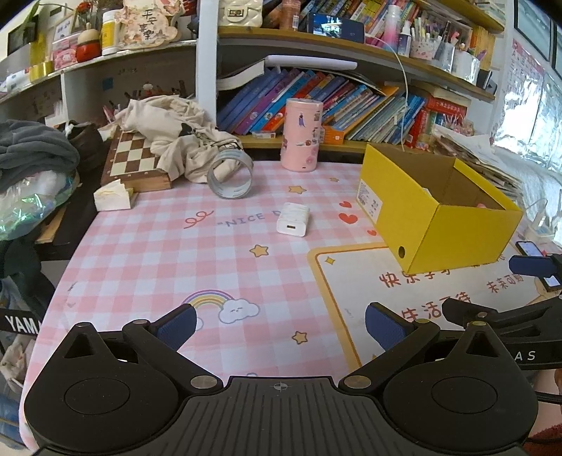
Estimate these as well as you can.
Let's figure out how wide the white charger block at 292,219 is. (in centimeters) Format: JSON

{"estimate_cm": 4.6}

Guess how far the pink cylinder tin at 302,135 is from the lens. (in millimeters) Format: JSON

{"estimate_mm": 546}

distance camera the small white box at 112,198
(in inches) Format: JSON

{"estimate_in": 16.3}

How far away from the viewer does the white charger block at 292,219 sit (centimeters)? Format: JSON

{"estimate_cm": 39.3}

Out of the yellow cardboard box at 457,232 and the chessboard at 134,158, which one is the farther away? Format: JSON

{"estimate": "chessboard"}

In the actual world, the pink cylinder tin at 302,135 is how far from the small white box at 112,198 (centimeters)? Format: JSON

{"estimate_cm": 41.5}

